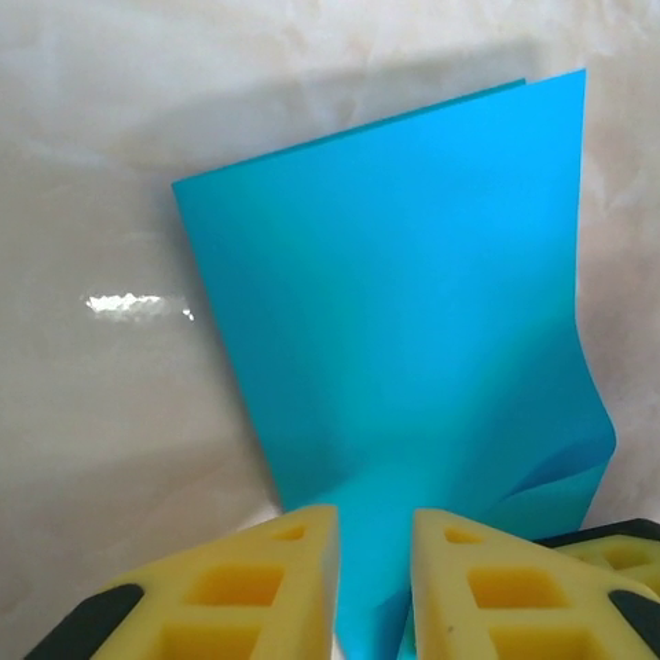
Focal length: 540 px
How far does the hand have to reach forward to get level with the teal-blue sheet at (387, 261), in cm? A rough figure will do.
3
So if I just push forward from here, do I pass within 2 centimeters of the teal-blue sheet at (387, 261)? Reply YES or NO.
NO
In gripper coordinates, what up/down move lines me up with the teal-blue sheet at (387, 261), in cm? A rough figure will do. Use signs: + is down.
-4
